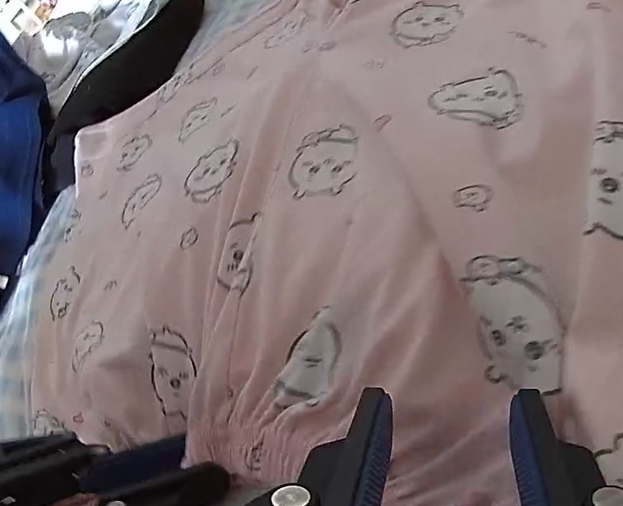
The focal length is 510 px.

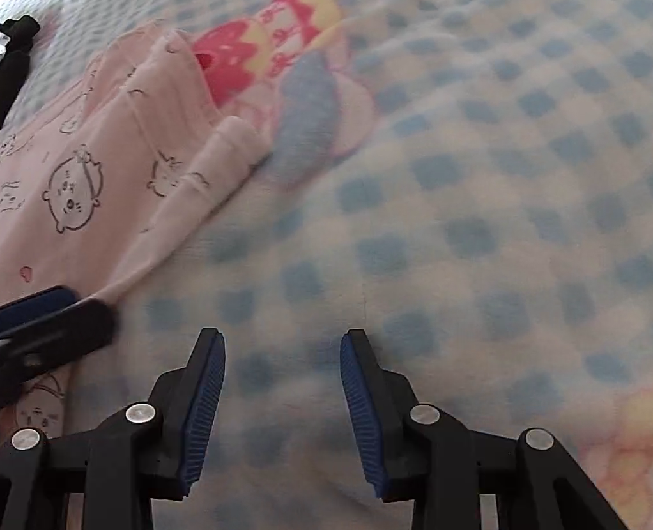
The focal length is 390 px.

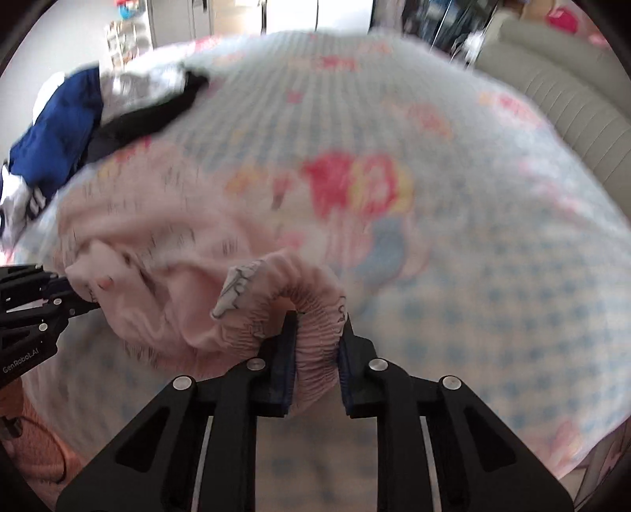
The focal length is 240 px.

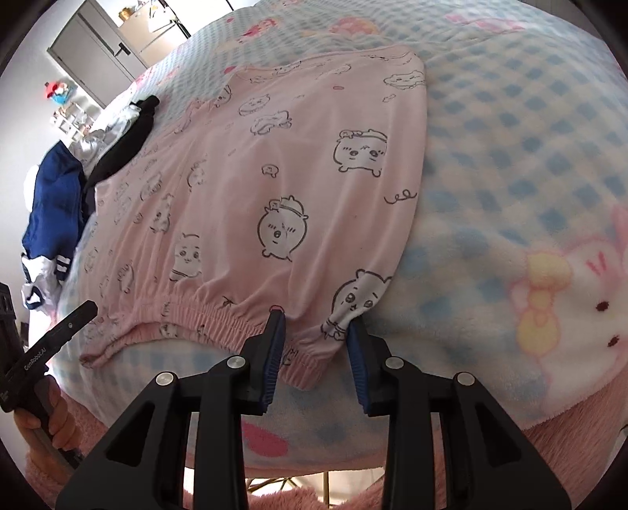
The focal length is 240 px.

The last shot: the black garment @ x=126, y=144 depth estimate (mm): 341
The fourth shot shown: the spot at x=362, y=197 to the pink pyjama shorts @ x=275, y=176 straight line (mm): 59
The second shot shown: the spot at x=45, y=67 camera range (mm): 341
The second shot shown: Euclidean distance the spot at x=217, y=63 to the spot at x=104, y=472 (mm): 246
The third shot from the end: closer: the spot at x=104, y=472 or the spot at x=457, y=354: spot at x=104, y=472
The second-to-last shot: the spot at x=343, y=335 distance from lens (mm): 93
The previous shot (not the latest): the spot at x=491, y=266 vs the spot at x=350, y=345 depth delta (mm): 88
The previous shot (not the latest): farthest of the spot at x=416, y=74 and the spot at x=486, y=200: spot at x=416, y=74
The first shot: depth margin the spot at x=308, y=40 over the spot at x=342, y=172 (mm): 96
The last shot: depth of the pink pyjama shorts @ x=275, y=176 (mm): 147
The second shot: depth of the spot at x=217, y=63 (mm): 229
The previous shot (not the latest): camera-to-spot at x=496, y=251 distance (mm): 184
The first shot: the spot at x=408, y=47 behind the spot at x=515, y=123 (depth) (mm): 72
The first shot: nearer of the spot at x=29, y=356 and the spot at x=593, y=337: spot at x=593, y=337
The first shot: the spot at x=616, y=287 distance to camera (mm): 119
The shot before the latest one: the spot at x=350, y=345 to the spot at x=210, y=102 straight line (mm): 484
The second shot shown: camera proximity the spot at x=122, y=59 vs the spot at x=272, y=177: spot at x=272, y=177
